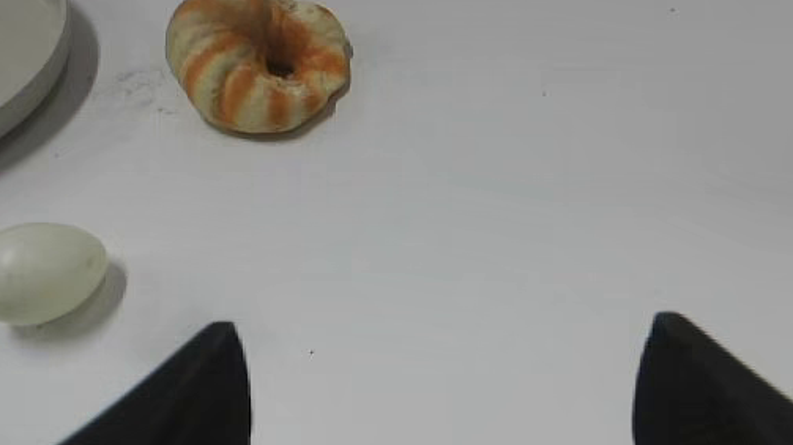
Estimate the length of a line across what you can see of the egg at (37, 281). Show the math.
Physical size ≈ 4.4 cm
Endpoints: (37, 223), (37, 324)
Size in pixels = 324 - 223 = 101 px
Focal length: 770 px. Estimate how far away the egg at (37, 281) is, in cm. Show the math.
Depth = focal length × physical size / size in pixels = 770 × 4.4 / 101 = 33.5 cm
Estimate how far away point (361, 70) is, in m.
0.47
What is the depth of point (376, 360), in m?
0.35
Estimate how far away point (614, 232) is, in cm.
38.9
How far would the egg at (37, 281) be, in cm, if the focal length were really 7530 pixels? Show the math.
Depth = focal length × physical size / size in pixels = 7530 × 4.4 / 101 = 328.0 cm
